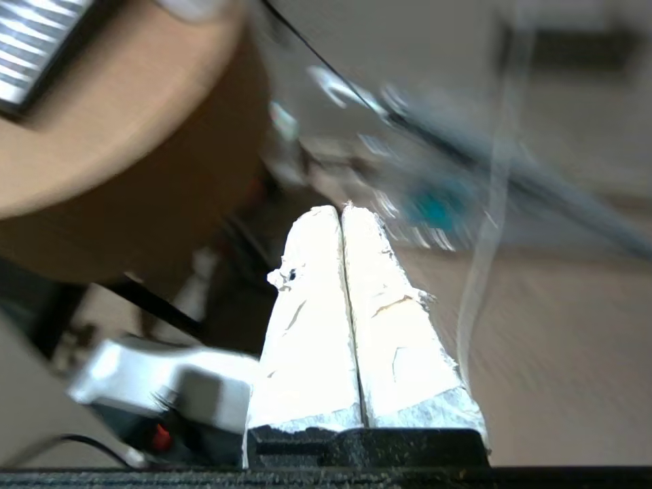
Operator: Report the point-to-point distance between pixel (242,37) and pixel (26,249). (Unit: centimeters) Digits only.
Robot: 27.4
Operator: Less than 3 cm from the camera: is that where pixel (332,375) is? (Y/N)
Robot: N
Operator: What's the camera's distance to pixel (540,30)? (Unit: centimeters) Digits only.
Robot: 57.1
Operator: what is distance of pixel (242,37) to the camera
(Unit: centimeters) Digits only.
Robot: 40.6
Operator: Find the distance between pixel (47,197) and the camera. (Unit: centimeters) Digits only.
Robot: 33.8
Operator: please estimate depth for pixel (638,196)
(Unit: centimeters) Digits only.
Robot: 79.6
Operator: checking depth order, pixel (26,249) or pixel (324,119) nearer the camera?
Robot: pixel (26,249)
